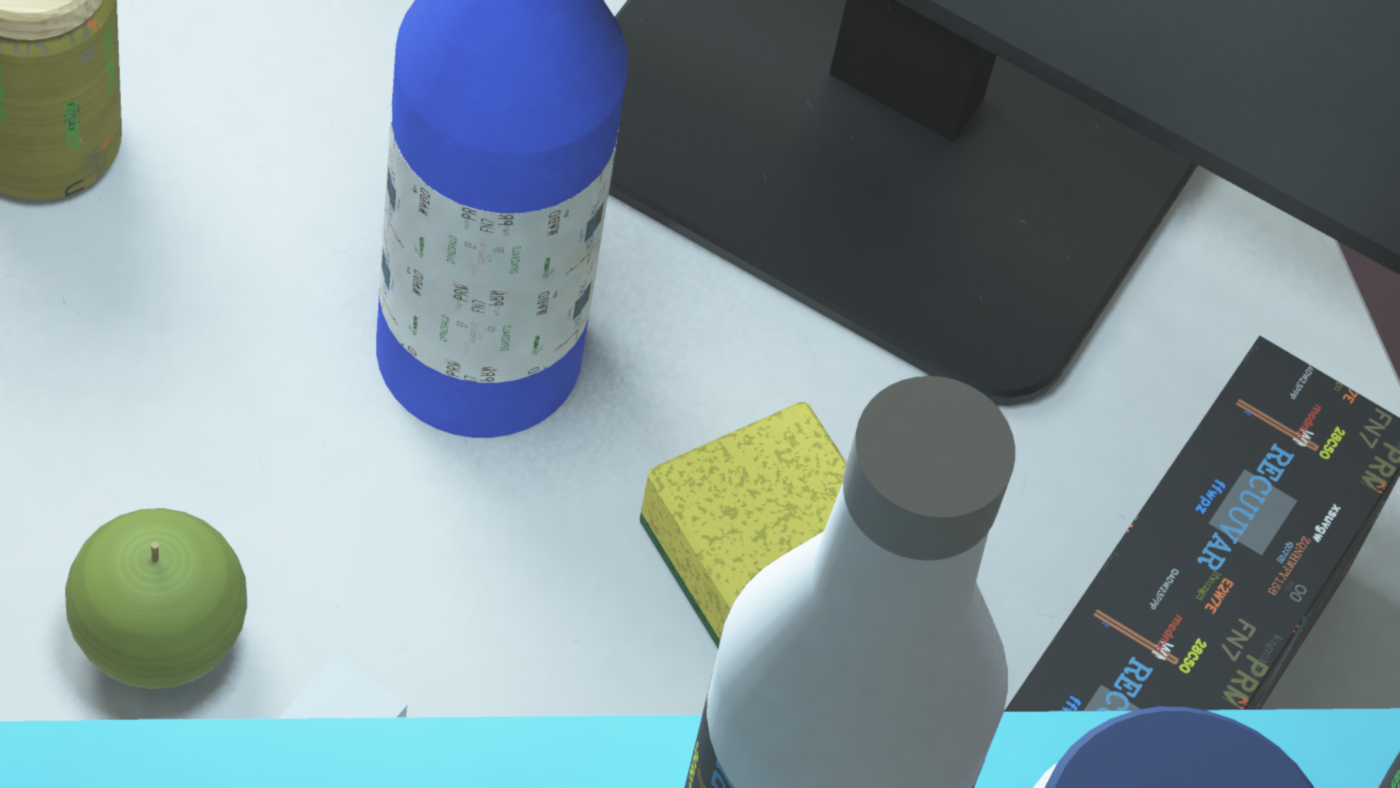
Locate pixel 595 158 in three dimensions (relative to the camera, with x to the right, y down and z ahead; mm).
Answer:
(-34, -77, 1275)

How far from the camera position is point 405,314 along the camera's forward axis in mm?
1357

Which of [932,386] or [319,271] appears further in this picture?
[319,271]

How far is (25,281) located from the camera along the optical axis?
141.9 centimetres

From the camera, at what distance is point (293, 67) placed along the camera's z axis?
1.48 metres

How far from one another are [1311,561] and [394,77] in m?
0.34

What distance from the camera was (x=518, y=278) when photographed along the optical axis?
1.31 metres

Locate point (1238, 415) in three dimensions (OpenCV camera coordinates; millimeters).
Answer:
(183, 7, 1322)

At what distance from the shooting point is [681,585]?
4.531ft

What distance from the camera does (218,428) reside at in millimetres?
1397

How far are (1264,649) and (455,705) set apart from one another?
28.2 cm

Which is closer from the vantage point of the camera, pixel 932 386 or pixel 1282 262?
pixel 932 386

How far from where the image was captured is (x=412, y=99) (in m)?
1.25

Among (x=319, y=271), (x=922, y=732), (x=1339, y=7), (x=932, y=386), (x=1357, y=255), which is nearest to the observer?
(x=932, y=386)

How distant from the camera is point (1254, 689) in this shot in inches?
49.98

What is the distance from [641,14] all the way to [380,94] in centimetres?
10.6

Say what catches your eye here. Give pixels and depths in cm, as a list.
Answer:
- bottle (874,616): 74.6 cm

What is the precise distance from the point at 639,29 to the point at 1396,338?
2.975 feet
